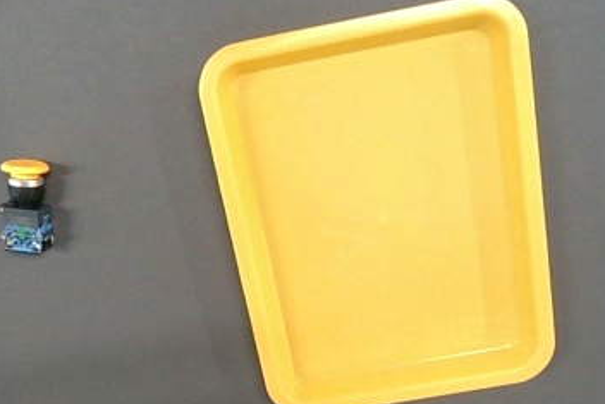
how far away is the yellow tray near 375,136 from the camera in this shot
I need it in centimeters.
I'd say 56.7 cm.
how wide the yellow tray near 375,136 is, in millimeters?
That'd be about 262 mm.
